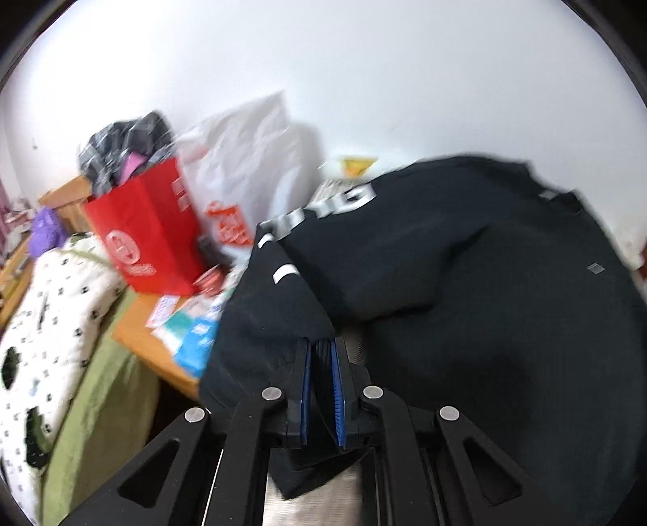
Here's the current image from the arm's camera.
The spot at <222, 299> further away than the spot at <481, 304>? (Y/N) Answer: Y.
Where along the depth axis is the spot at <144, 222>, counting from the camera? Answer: About 333 mm.
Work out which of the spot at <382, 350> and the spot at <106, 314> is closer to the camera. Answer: The spot at <382, 350>.
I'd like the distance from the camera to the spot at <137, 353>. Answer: About 389 mm.
